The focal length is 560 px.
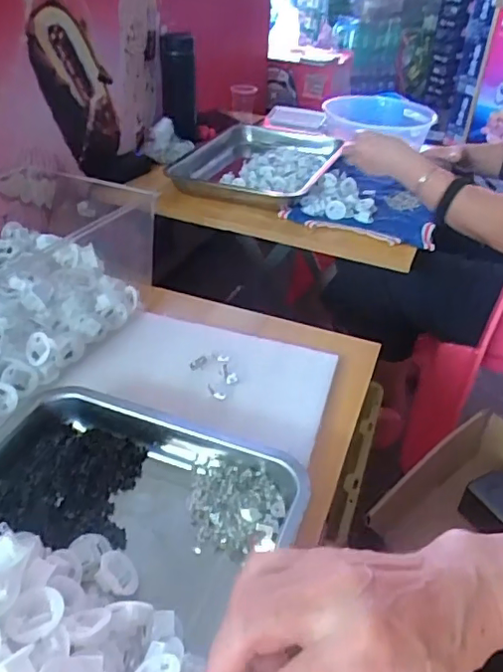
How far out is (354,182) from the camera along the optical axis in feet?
3.294

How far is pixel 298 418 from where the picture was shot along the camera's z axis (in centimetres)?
56.9

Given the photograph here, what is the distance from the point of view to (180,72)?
113.5cm

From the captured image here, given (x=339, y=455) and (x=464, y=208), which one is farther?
(x=464, y=208)

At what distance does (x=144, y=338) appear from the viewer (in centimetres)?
66.1

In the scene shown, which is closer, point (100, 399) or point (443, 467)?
point (100, 399)

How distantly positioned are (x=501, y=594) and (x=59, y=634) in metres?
0.260

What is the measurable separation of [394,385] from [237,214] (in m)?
0.470

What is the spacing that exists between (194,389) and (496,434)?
1.508ft

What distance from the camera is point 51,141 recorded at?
92.8cm

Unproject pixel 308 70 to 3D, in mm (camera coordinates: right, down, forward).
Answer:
(149, -695, 1450)

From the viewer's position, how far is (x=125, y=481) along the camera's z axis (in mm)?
494

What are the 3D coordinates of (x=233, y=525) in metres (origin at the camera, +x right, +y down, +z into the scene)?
(-0.015, 0.154, 0.453)

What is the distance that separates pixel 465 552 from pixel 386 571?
0.192 ft

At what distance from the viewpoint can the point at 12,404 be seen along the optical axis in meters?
0.547

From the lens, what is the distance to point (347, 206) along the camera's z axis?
956mm

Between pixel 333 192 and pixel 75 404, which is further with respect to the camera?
pixel 333 192

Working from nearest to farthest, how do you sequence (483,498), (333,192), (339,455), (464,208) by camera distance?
(339,455), (483,498), (464,208), (333,192)

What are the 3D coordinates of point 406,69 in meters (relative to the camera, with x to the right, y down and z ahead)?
(0.716, -1.237, 2.573)

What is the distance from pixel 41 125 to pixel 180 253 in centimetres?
49.7

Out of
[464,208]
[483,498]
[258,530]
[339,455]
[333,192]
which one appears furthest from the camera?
[333,192]

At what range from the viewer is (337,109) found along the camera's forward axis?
4.034 feet

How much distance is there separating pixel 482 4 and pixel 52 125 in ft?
6.750
